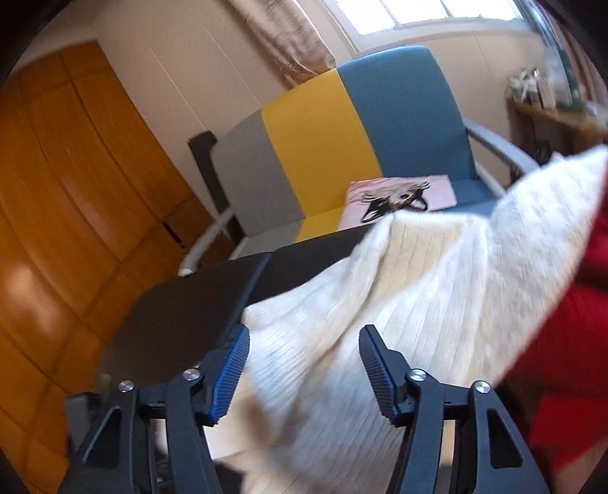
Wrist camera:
Locate the folded pink cat-print garment and estimate the distance from the camera (centimeters). (Use "skip" if it's out of view.) -> (x=402, y=195), 66.0 centimeters
How far does the spot at (x=226, y=165) lie from the point of view of this shot (centimeters)? Leave out the unit. -> 101.9
I'd like the distance from the camera to the spot at (x=378, y=135). (in centimeters) Leave out the unit. -> 69.8
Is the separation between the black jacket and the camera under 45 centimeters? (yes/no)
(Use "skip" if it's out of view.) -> skip
